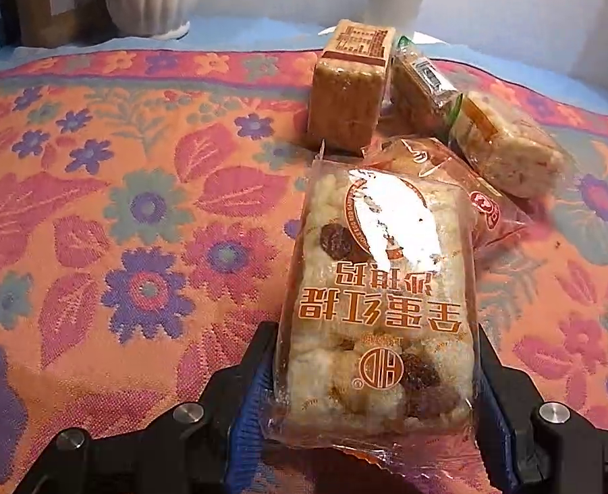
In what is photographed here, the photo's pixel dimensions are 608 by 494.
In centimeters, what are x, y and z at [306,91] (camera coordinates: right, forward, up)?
(0.0, 27.3, 10.7)

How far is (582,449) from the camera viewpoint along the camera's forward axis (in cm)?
5.9

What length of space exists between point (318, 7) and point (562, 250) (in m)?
0.355

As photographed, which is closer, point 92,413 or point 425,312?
point 425,312

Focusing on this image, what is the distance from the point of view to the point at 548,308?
0.171m

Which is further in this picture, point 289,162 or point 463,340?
point 289,162

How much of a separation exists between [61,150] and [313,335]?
205 mm

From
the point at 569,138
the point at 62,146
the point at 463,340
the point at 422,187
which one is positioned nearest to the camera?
the point at 463,340

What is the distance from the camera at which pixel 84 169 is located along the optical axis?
20.6 centimetres

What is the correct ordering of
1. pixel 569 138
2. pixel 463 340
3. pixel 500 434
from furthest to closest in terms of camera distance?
pixel 569 138 → pixel 463 340 → pixel 500 434

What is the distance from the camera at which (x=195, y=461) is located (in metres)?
0.073

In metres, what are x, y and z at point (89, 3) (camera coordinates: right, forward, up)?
(-0.240, 0.345, 0.250)

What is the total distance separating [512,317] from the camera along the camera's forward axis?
0.166 m

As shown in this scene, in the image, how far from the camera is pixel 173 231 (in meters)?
0.184

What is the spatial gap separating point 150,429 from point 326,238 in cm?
6.5

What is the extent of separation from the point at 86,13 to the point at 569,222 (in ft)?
1.579

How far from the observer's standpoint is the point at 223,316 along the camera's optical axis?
0.158 m

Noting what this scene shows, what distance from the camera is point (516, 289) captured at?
0.177 meters

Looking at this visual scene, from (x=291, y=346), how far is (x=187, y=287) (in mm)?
83

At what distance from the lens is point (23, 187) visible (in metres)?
0.191

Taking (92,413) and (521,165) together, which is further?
(521,165)

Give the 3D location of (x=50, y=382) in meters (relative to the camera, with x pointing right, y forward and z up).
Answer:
(-0.097, 0.129, -0.051)

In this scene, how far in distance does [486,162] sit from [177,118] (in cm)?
18.5
